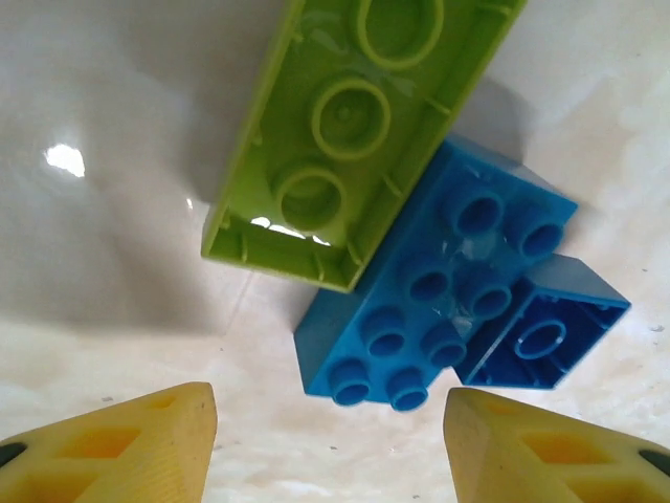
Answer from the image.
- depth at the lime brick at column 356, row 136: 3 inches
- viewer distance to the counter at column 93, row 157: 3 inches
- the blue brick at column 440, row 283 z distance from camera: 3 inches
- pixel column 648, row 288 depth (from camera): 5 inches
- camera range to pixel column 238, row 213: 3 inches
